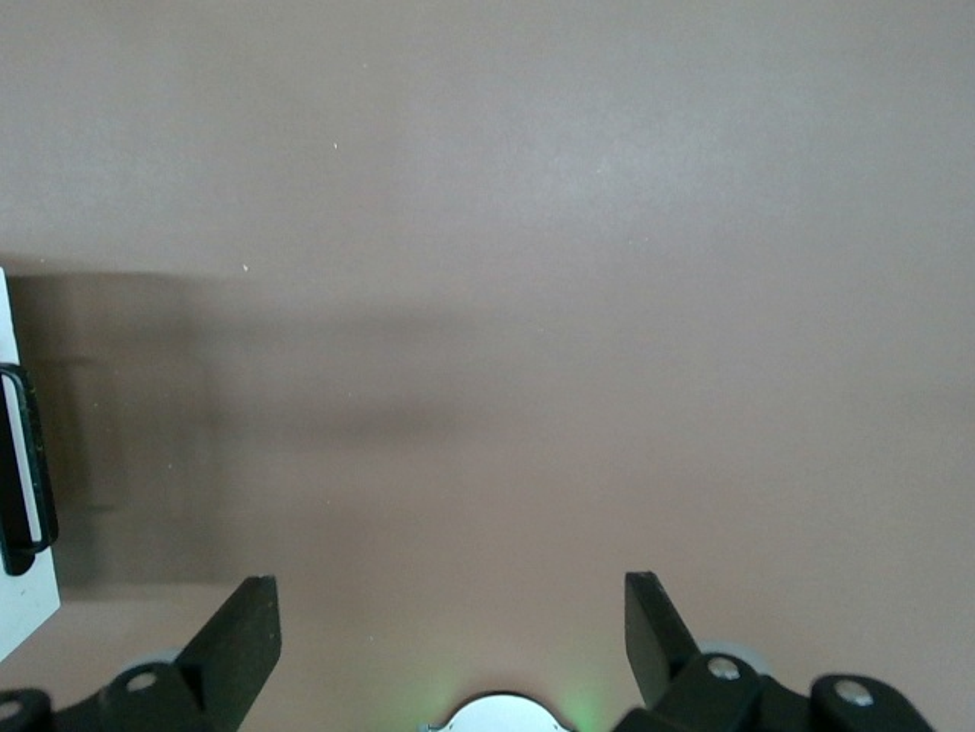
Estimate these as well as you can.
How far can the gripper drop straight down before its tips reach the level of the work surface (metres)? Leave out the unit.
0.453
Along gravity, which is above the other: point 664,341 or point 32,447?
point 32,447
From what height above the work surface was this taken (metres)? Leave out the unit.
0.600
